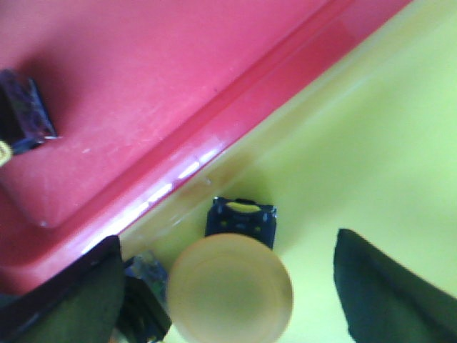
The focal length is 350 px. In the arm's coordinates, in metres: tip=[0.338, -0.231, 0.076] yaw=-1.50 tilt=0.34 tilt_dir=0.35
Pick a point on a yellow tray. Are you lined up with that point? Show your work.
Yellow tray: pixel (355, 155)
Spot straight below the gripper: (235, 259)
Error right in the picture ≈ 0.052 m
Error up in the picture ≈ 0.032 m
Picture right, in the arm's axes = (cos(yaw), sin(yaw)) = (cos(-1.50), sin(-1.50)) = (0.071, -0.997)
Picture up, in the arm's axes = (-sin(yaw), cos(yaw)) = (0.997, 0.071)
Move = error right * picture right + error up * picture up = 0.052 * (0.071, -0.997) + 0.032 * (0.997, 0.071) = (0.036, -0.050) m
Goal = tip + move = (0.338, -0.231) + (0.036, -0.050) = (0.374, -0.281) m
Distance to move = sqrt(0.036^2 + (-0.050)^2) = 0.062 m
Lined up (within 0.02 m)? 0.062 >= 0.02, so no
